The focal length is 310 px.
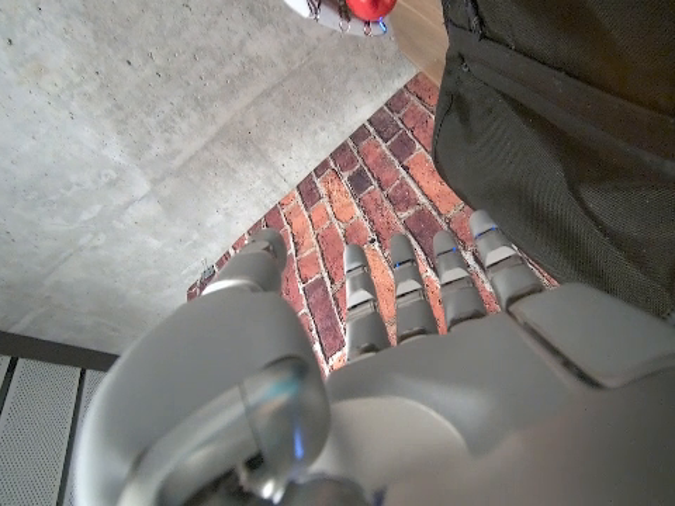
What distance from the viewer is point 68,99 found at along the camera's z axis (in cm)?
81.2

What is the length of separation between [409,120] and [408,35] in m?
0.183

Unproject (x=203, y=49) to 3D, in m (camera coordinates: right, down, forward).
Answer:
(-0.320, -0.453, 0.812)

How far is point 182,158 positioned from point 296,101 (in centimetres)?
35.9

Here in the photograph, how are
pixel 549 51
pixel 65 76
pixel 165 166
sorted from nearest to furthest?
1. pixel 549 51
2. pixel 65 76
3. pixel 165 166

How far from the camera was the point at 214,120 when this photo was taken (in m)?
0.916

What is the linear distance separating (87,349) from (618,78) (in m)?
1.687

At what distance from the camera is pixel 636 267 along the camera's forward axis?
182 millimetres

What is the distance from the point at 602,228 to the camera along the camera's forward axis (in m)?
0.198

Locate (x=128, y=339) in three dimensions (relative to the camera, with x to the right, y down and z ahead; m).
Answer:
(-0.843, 0.328, 1.375)

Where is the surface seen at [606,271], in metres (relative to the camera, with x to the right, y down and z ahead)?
(0.188, 0.012, 0.199)

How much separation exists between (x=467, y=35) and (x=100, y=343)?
158.0cm

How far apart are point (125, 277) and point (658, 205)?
4.456ft

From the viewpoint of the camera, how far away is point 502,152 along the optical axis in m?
0.272

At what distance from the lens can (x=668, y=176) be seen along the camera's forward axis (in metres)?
0.137

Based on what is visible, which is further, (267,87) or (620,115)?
(267,87)

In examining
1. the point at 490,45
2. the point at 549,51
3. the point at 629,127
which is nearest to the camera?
the point at 629,127

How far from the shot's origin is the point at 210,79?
854 mm

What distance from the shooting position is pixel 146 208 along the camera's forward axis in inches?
40.44

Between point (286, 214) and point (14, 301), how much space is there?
0.914 metres

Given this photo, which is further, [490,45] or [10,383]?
[10,383]

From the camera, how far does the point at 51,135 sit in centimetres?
85.0

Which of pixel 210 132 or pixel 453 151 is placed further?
pixel 210 132
